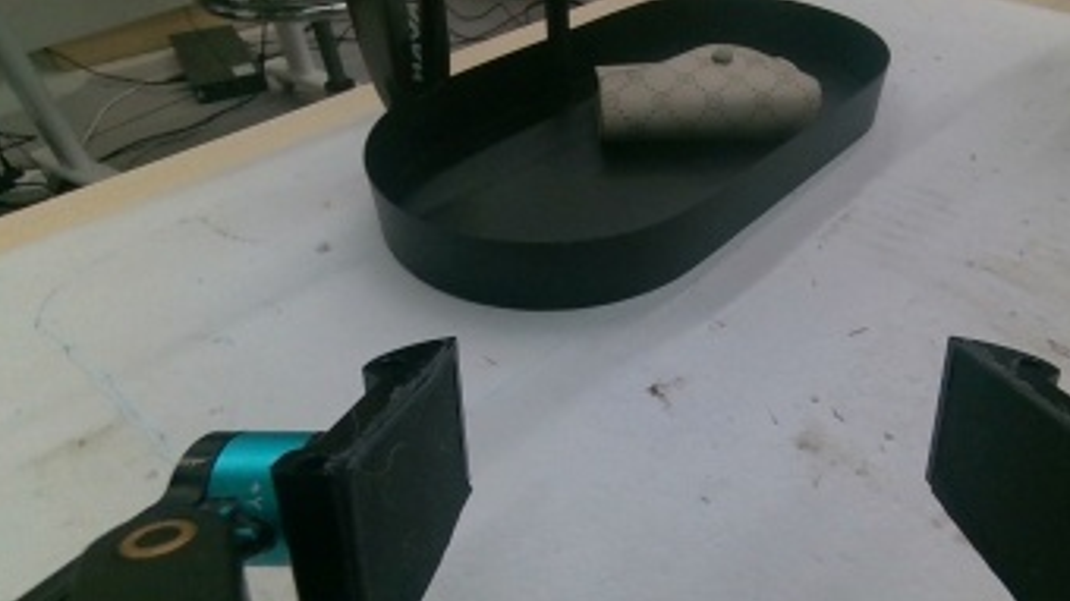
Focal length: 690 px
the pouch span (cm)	10.5
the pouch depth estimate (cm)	32.4
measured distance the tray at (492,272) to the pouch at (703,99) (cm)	15.0
